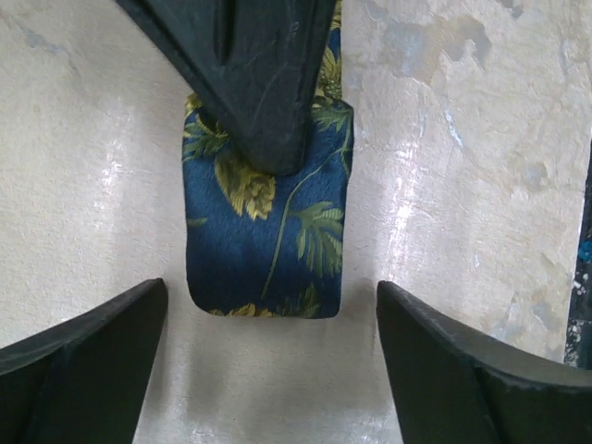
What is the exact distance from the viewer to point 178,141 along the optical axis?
0.16 meters

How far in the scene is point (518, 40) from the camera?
6.89 inches

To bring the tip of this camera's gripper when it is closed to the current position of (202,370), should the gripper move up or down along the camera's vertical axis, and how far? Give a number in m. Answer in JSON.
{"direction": "down", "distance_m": 0.031}

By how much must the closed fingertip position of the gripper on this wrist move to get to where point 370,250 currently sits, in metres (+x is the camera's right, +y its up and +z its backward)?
(0.040, 0.014, -0.013)

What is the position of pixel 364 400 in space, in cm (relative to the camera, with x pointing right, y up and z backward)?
(2.7, -7.0, -15.5)

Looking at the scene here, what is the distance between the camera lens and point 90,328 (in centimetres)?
9.5

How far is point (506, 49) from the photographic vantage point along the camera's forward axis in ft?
0.57

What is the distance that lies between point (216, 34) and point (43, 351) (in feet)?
0.25

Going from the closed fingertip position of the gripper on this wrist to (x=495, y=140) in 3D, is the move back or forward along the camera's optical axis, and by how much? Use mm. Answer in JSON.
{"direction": "forward", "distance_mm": 22}

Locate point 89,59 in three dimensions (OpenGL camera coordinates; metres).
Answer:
(-0.083, 0.065, -0.158)

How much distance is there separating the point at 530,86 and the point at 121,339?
18.7 cm

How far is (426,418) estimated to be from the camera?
98 mm

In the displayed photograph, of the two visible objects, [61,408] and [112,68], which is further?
[112,68]

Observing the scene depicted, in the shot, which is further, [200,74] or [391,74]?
[391,74]

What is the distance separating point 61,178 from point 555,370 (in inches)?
6.54

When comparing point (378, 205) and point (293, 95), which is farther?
point (378, 205)

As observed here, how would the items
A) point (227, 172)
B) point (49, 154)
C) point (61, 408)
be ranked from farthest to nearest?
point (49, 154), point (227, 172), point (61, 408)

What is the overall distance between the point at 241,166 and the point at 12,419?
0.234ft

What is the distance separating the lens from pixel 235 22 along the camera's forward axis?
8.6cm

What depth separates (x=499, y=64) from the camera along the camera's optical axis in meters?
0.17

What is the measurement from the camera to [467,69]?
172 mm

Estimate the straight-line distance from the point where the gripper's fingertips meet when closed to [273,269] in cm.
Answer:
4.3

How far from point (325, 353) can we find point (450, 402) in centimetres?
7.6

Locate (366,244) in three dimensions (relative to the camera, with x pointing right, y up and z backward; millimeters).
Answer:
(28, -9, -161)

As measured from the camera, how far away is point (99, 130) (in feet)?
0.51

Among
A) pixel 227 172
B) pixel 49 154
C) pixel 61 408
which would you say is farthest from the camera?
pixel 49 154

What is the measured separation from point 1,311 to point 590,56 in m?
0.27
